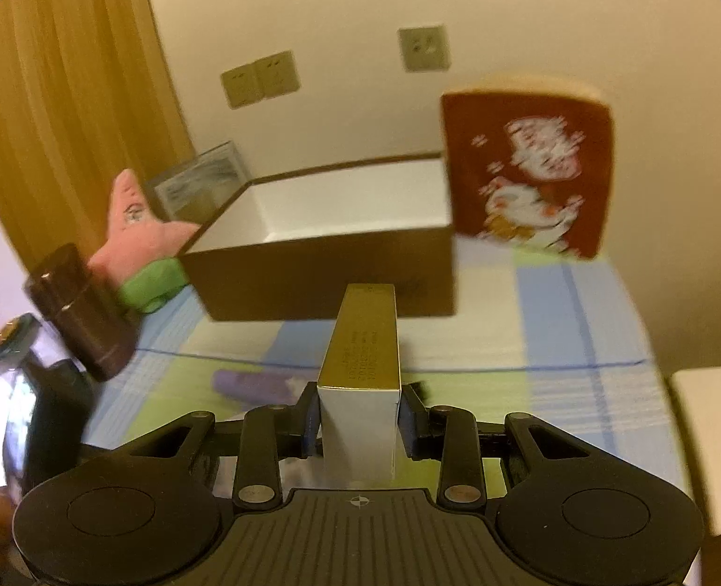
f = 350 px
**From the camera's point of view, which is nearer: the spot at (x=279, y=328) or the spot at (x=332, y=137)?**
spot at (x=279, y=328)

**From the camera's point of view, which is nearer: the spot at (x=418, y=560) or the spot at (x=218, y=325)?**
spot at (x=418, y=560)

**From the camera's point of view, which is nearer: the spot at (x=89, y=218) or the spot at (x=149, y=141)?**
spot at (x=89, y=218)

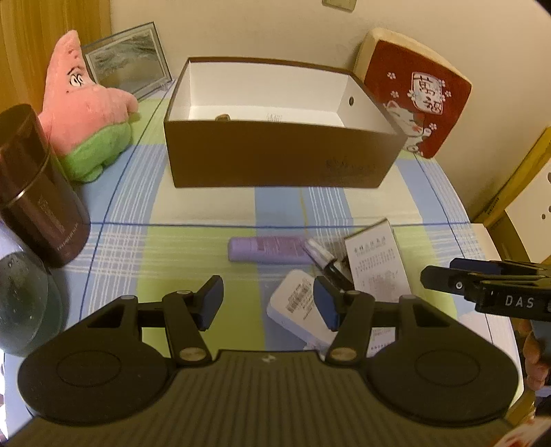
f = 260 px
**From the camera's point of view, which is nearer: the spot at (x=128, y=408) or the spot at (x=87, y=253)?**
spot at (x=128, y=408)

**From the camera's point of view, which is nearer: the spot at (x=85, y=277) or the spot at (x=365, y=83)?**
spot at (x=85, y=277)

**From the camera's point of view, which is nearer: the spot at (x=139, y=37) or the spot at (x=178, y=400)?**
spot at (x=178, y=400)

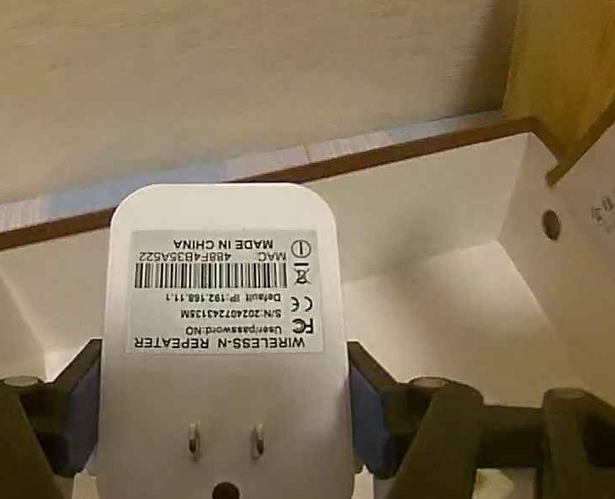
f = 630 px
**From the camera's point of view, which is nearer: the spot at (x=248, y=120) or the spot at (x=440, y=479)?**
spot at (x=440, y=479)

**From the camera's point of view, which is nearer: the spot at (x=354, y=199) or the spot at (x=248, y=2)?**
spot at (x=354, y=199)

**From the camera's point of view, which is nearer: the spot at (x=342, y=393) or the spot at (x=557, y=217)?**
spot at (x=342, y=393)

